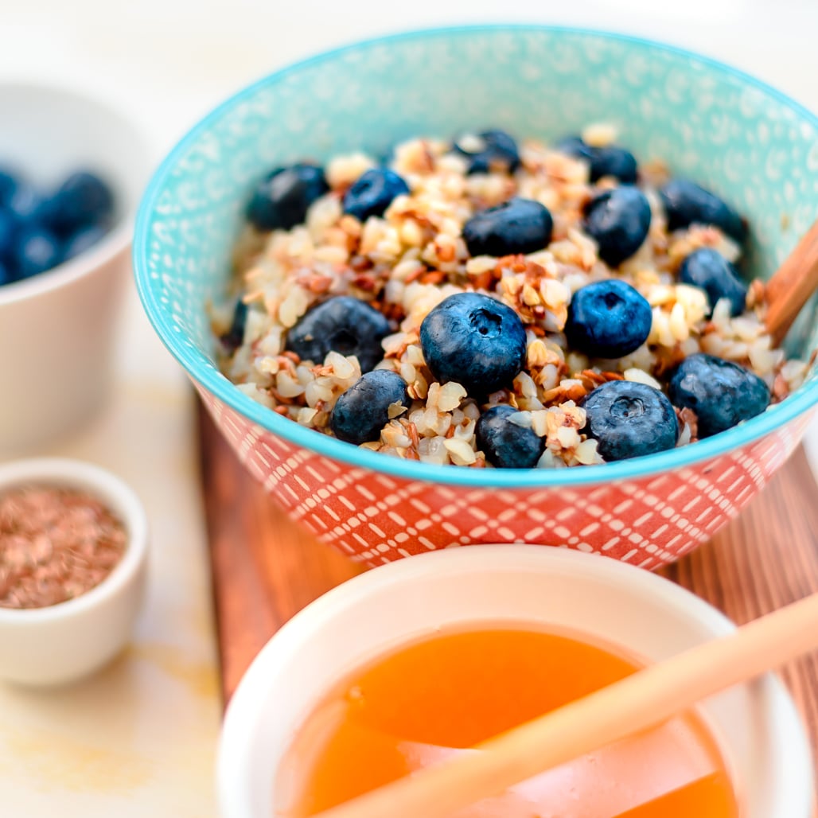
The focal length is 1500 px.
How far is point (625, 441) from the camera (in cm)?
22.8
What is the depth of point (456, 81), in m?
0.306
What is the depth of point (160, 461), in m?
0.298
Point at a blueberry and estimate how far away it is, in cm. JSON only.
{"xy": [473, 343], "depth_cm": 23.1}
